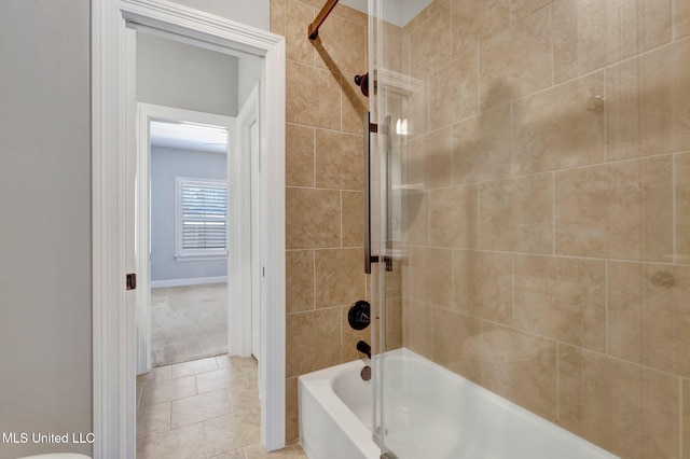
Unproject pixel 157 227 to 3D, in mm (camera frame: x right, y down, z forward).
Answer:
(-3706, -32, 5879)

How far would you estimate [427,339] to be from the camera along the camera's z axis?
1.66m

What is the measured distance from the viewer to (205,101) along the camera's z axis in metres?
2.63

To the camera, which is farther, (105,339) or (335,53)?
(335,53)

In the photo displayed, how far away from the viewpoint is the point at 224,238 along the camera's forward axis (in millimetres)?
6605

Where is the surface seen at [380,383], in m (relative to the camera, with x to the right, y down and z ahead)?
(0.15, 0.67, 1.29)

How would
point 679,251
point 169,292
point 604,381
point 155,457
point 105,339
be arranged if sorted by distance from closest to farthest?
point 679,251
point 604,381
point 105,339
point 155,457
point 169,292

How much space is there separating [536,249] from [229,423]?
1.92 m

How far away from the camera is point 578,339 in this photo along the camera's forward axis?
1.10 m

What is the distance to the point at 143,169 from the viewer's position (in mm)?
2389

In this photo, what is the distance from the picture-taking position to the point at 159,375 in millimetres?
2350

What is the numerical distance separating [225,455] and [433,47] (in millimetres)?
2388

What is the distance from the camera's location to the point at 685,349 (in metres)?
0.86

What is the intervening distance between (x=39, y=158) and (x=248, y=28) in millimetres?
1069

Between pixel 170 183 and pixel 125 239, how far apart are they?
5.41 m

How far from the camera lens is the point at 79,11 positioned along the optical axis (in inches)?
47.6

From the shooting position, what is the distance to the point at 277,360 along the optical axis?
1.56 meters

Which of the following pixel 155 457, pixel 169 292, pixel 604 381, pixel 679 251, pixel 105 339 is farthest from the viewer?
pixel 169 292

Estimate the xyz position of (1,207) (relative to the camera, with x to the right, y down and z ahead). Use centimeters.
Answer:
(-128, -8, 111)

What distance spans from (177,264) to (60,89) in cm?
555

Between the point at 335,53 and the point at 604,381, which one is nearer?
the point at 604,381

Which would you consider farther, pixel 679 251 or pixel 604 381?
pixel 604 381

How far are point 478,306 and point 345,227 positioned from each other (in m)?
0.82
